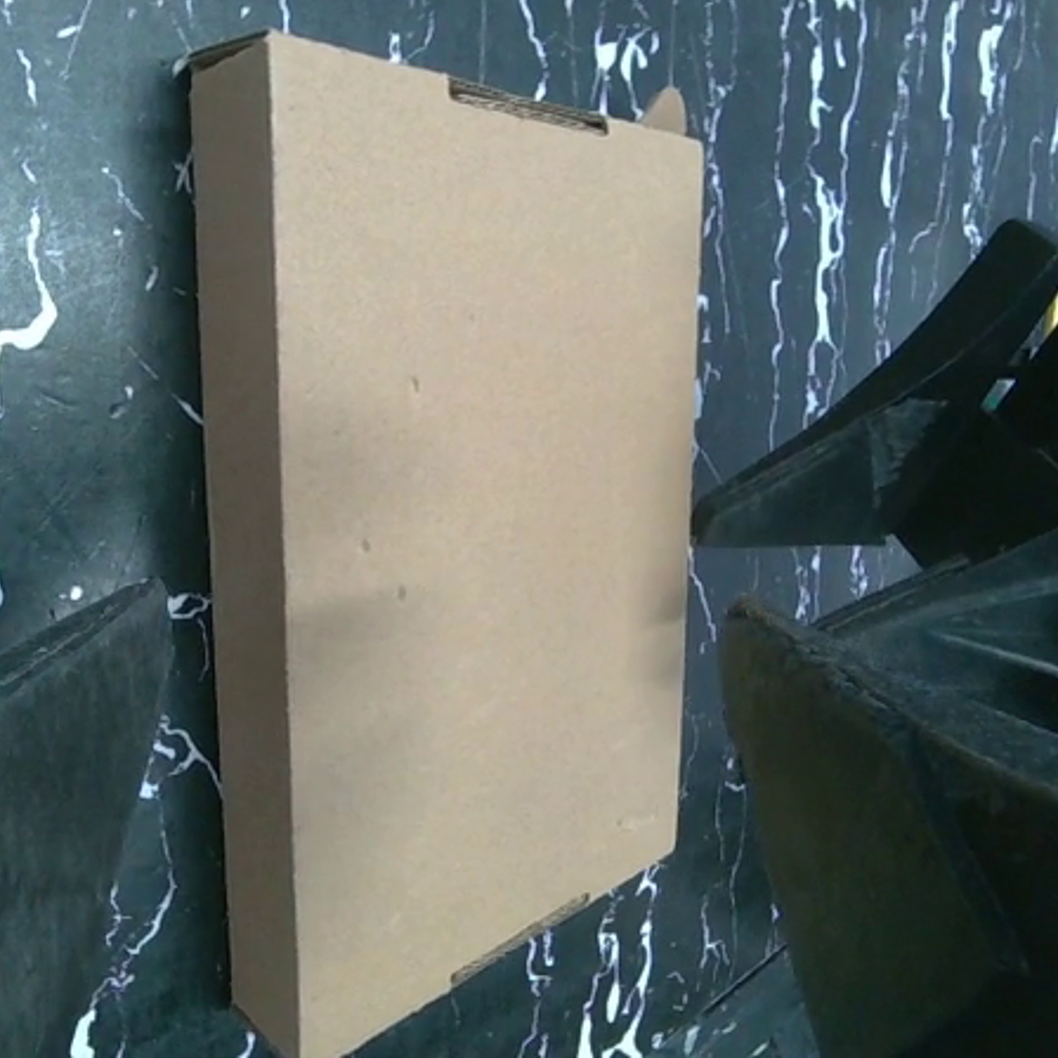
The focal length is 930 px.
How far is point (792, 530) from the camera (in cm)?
27.5
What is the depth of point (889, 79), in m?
0.382
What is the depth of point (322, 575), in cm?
17.4
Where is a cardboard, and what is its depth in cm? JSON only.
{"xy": [449, 268], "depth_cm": 18.6}
